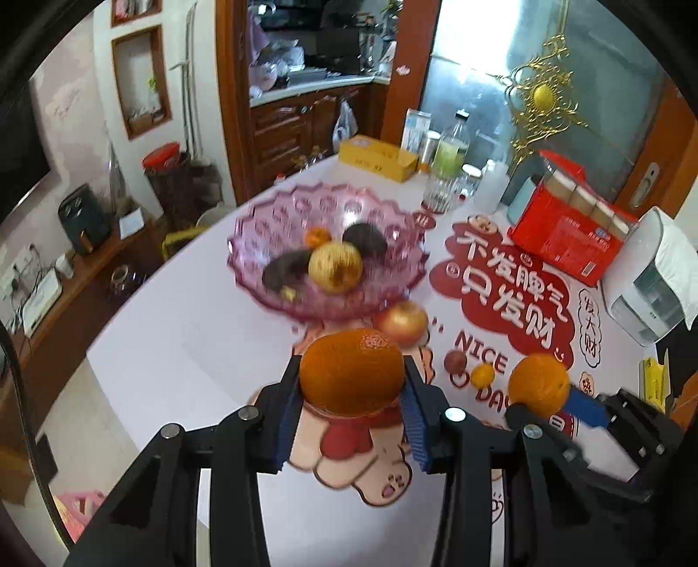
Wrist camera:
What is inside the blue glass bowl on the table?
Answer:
The bowl is pink, and it holds fruit.
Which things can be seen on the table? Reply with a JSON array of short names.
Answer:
["pink glass bowl", "fruit", "yellow box", "bottles", "red carton", "white tissue dispenser"]
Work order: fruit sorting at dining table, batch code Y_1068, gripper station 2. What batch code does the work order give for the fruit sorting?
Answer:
The batch code for the fruit sorting is Y_1068.
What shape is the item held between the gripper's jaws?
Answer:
It is round and slightly flattened, like an orange.
What does the yellow apple near column 335, row 267 measure across?
Answer:
Somewhere near 7.1 centimeters.
